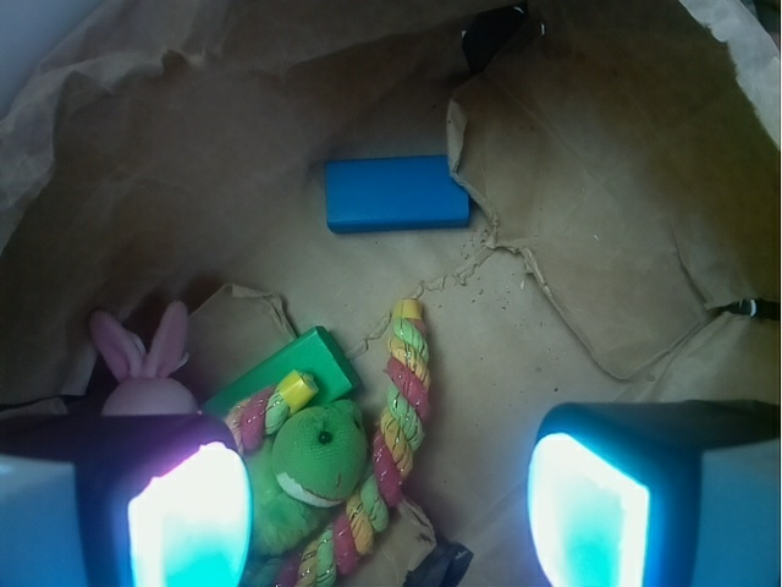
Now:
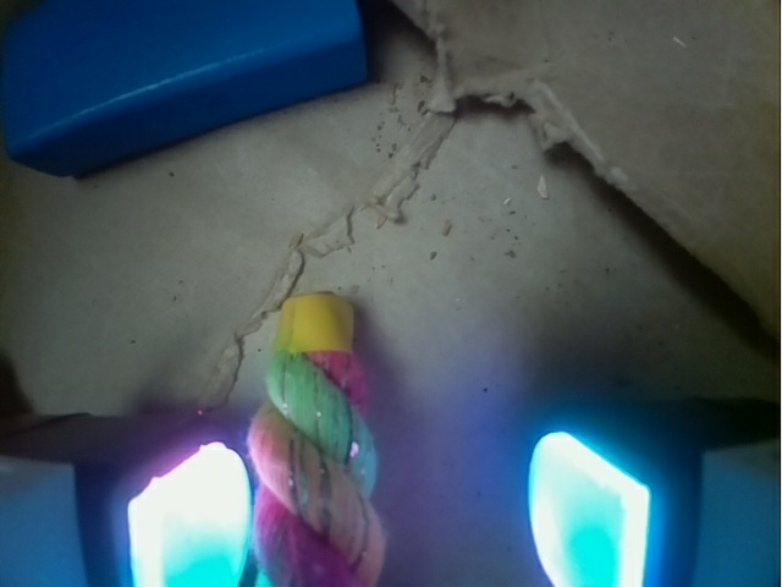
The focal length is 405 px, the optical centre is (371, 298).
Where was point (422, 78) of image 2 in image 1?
[485, 230]
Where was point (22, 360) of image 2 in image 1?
[293, 301]
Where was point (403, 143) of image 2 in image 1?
[472, 255]
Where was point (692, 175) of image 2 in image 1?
[578, 294]
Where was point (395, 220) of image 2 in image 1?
[462, 284]
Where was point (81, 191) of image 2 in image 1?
[336, 239]
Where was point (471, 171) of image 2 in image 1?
[495, 272]
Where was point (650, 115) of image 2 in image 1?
[570, 267]
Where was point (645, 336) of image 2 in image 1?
[549, 352]
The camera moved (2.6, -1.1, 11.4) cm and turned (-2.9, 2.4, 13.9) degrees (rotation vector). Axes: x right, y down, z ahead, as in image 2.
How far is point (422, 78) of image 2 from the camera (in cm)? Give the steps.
Same point in image 1: (485, 230)
Lens distortion: small
Without the rotation = (485, 230) rotated by (2.9, -2.4, -13.9) degrees = (446, 186)
Shift in y = 186 − 78 = 108 px
Pixels from centre = 186 − 298 = -112 px
Depth = (focal length × move down − pixels from centre × move ahead) / shift = (405 × (-1.1) − (-112) × 11.4) / 108 = (-445.5 − (-1276.8)) / 108 = 831.3 / 108 = 7.7 cm
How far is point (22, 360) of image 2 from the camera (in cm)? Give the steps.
Same point in image 1: (293, 301)
Lens distortion: too large to triangulate
Depth by eye ≈ 7.5 cm
